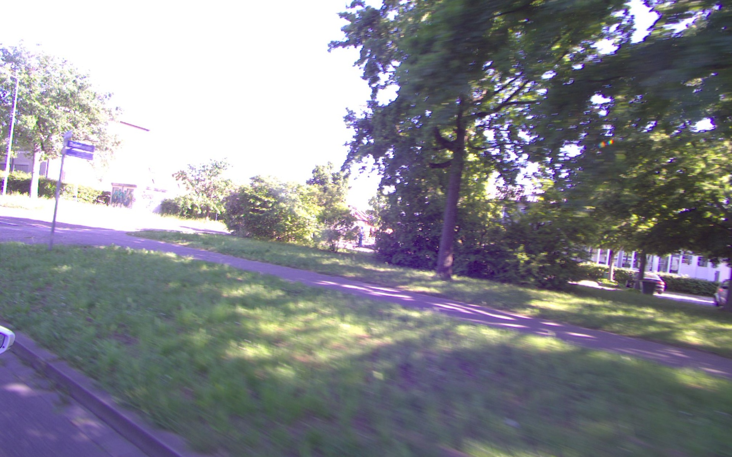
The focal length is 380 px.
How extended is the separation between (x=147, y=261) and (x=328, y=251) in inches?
412

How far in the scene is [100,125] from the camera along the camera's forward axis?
30.4 meters

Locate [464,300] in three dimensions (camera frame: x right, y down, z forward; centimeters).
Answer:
(236, 145, 919)

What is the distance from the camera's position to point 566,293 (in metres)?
13.3

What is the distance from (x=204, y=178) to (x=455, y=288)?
31.7 m

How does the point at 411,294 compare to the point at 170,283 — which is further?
the point at 411,294

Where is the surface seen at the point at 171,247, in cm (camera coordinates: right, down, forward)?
(-716, 30, 1375)

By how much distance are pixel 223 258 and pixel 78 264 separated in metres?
5.21

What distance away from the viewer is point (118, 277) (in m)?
6.88

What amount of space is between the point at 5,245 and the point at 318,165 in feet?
69.7

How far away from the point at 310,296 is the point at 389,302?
1933 millimetres

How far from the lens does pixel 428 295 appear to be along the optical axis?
956 cm

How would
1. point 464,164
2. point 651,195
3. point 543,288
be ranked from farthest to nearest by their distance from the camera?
1. point 651,195
2. point 543,288
3. point 464,164

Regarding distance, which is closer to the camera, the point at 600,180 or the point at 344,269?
the point at 600,180

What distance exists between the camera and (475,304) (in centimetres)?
895

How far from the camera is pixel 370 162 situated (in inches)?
592

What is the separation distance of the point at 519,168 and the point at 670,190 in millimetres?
7127

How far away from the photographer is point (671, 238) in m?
14.8

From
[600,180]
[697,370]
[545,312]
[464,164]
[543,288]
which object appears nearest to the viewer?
[600,180]

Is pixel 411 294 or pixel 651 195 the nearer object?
pixel 411 294

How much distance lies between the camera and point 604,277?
33.1 m

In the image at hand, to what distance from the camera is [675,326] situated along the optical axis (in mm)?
8644

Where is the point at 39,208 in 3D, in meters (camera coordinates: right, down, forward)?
(-21.40, -1.91, 24.55)
